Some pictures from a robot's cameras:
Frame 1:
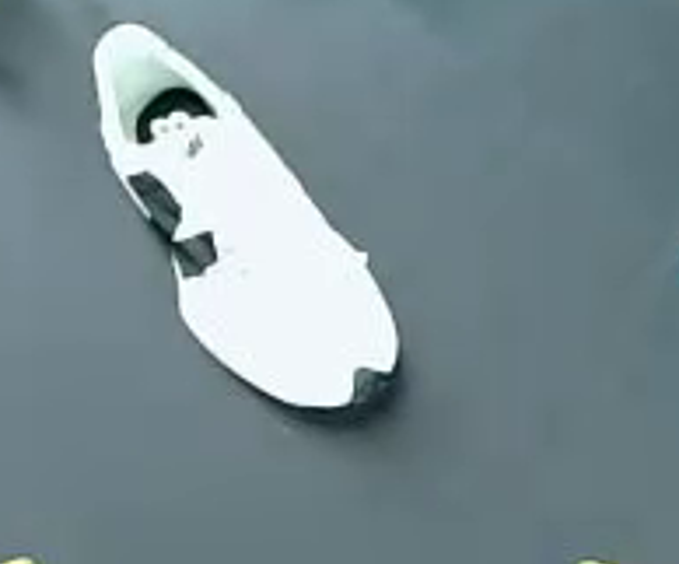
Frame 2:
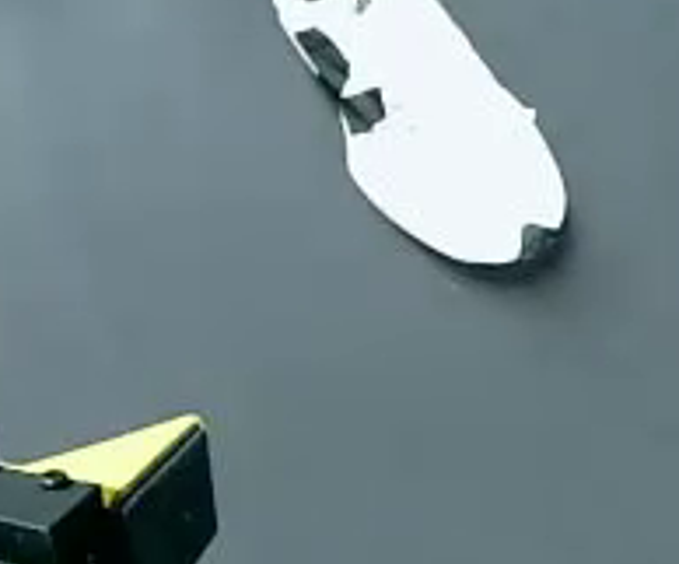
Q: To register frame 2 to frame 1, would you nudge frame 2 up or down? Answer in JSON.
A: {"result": "down"}
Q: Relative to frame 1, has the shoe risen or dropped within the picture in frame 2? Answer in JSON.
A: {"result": "risen"}
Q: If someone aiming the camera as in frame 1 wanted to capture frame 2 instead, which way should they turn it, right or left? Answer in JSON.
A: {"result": "left"}
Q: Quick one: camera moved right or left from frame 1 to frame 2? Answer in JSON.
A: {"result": "left"}
